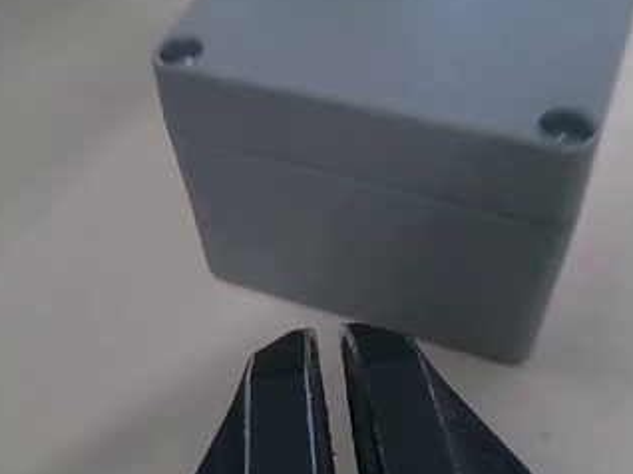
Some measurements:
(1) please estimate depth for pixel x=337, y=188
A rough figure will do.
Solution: Depth: 13 cm.
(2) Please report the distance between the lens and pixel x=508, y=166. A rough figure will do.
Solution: It's about 11 cm away.
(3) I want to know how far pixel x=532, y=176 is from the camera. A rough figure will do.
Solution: The camera is 11 cm from pixel x=532, y=176.
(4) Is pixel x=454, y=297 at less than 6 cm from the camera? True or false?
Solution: false
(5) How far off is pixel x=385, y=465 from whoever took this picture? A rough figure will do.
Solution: Somewhere near 7 cm.
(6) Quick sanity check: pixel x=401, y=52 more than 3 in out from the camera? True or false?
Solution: true
